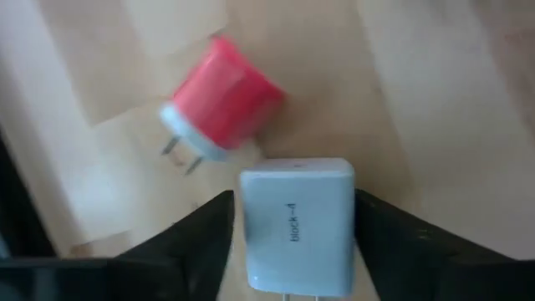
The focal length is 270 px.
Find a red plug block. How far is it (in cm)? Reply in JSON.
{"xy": [219, 95], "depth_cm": 8.4}
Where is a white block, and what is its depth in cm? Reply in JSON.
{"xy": [298, 226], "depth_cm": 8.6}
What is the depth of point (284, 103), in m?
0.109
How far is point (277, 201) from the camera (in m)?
0.086
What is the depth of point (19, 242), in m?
0.135
